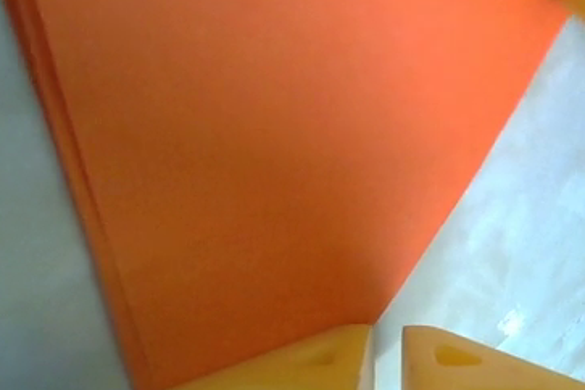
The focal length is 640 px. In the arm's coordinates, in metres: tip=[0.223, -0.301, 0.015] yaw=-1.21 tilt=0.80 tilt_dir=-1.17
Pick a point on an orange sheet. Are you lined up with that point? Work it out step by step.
Orange sheet: pixel (279, 86)
Where the gripper would land if it went straight down: (369, 342)
Error right in the picture ~ -0.014 m
Error up in the picture ~ 0.046 m
Picture right, in the arm's axes = (cos(yaw), sin(yaw)) = (cos(-1.21), sin(-1.21)) = (0.353, -0.936)
Picture up, in the arm's axes = (-sin(yaw), cos(yaw)) = (0.936, 0.353)
Move = error right * picture right + error up * picture up = -0.014 * (0.353, -0.936) + 0.046 * (0.936, 0.353) = (0.038, 0.029) m
Goal = tip + move = (0.223, -0.301) + (0.038, 0.029) = (0.261, -0.272) m
Length of the move = sqrt(0.038**2 + 0.029**2) = 0.048 m
Lined up (within 0.02 m)? 0.048 >= 0.02, so no
